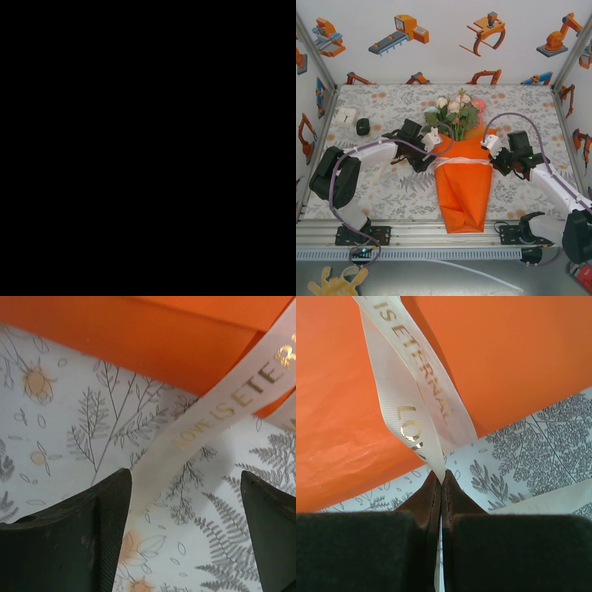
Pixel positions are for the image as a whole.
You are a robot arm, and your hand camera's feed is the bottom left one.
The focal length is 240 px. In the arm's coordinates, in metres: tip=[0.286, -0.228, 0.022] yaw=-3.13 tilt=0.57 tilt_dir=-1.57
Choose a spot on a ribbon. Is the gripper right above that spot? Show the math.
Ribbon: at (246, 397)
Going straight down, the gripper lands at: (185, 466)
Gap right in the picture ≈ 0.029 m
Gap up in the picture ≈ 0.050 m
Picture right, in the arm's axes = (cos(yaw), sin(yaw)) = (cos(-3.13), sin(-3.13)) = (-1.000, -0.012)
Picture up, in the arm's axes = (-sin(yaw), cos(yaw)) = (0.012, -1.000)
Move = gap right · picture right + gap up · picture up = 0.029 · (-1.000, -0.012) + 0.050 · (0.012, -1.000) = (-0.028, -0.050) m
Goal = tip + move = (0.286, -0.228) + (-0.028, -0.050) = (0.258, -0.278) m
Distance to move = √((-0.028)² + (-0.050)²) = 0.057 m
Lined up (within 0.02 m)? 0.057 ≥ 0.02, so no
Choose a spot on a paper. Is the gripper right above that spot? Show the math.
Paper: at (161, 339)
Going straight down, the gripper lands at: (185, 466)
Gap right in the picture ≈ -0.009 m
Gap up in the picture ≈ 0.074 m
Picture right, in the arm's axes = (cos(yaw), sin(yaw)) = (cos(-3.13), sin(-3.13)) = (-1.000, -0.012)
Picture up, in the arm's axes = (-sin(yaw), cos(yaw)) = (0.012, -1.000)
Move = gap right · picture right + gap up · picture up = -0.009 · (-1.000, -0.012) + 0.074 · (0.012, -1.000) = (0.010, -0.074) m
Goal = tip + move = (0.286, -0.228) + (0.010, -0.074) = (0.296, -0.302) m
Distance to move = √(0.010² + (-0.074)²) = 0.075 m
Lined up (within 0.02 m)? 0.075 ≥ 0.02, so no
